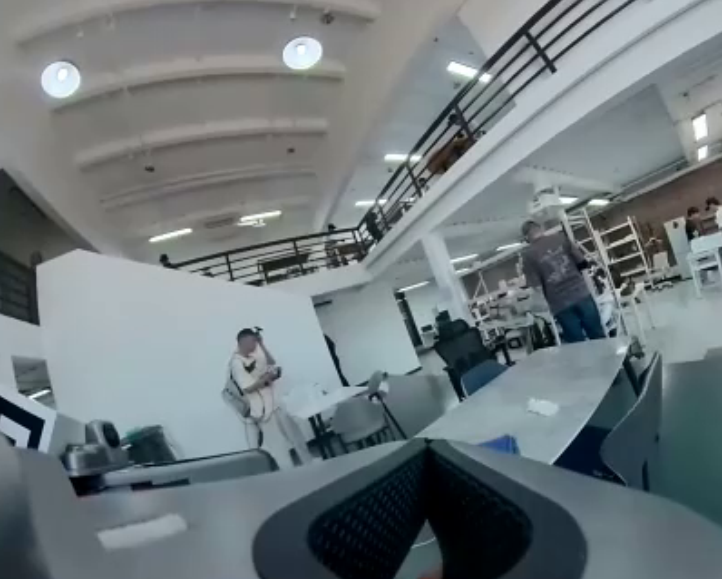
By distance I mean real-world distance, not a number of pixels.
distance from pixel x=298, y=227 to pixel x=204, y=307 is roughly 5.66 metres
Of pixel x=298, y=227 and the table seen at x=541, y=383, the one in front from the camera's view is the table seen at x=541, y=383.
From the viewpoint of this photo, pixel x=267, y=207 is 7.89 metres away.
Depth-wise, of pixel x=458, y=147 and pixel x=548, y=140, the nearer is pixel x=548, y=140.
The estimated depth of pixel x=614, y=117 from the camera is 1.90 metres.
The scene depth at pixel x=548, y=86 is 1.68 metres.
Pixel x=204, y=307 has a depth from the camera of 3.52 metres.
